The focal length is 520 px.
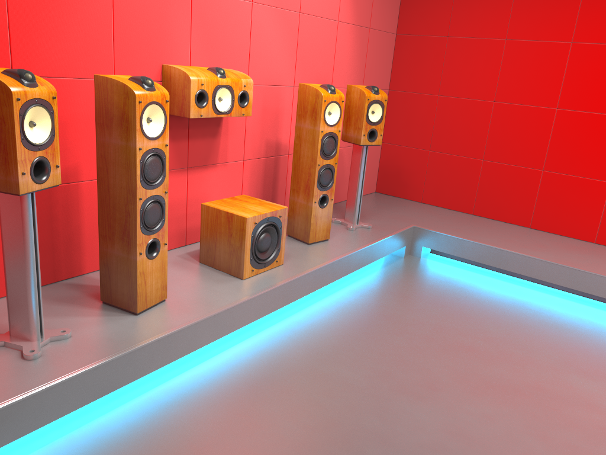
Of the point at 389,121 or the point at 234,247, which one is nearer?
the point at 234,247

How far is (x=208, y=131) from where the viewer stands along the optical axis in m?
3.24

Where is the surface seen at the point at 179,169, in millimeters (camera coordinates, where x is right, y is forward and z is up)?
(-738, 3126, 344)

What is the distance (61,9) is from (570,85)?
361 centimetres

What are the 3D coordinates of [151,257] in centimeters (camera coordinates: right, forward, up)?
(-69, 239, -14)

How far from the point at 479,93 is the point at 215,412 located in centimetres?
355

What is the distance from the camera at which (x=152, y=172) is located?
228 cm

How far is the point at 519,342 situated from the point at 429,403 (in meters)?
0.94

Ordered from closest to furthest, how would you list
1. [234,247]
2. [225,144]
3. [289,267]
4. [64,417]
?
[64,417] < [234,247] < [289,267] < [225,144]

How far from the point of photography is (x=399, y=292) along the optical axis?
355 cm

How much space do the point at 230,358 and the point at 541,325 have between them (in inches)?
76.8

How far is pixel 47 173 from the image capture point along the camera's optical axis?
1916 mm

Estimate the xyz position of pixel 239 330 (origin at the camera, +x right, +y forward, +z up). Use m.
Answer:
(-0.35, 2.85, -0.56)

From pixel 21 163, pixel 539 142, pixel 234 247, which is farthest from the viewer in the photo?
pixel 539 142

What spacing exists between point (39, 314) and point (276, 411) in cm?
104

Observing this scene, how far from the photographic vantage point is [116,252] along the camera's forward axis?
2.36 m

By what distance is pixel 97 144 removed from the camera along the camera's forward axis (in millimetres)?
2260

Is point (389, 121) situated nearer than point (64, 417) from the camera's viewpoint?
No

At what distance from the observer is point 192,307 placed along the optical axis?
2.52 m

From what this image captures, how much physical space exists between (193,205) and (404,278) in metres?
1.59

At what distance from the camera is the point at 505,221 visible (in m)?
4.58

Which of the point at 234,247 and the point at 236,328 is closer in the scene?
the point at 236,328

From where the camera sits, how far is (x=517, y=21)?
423cm
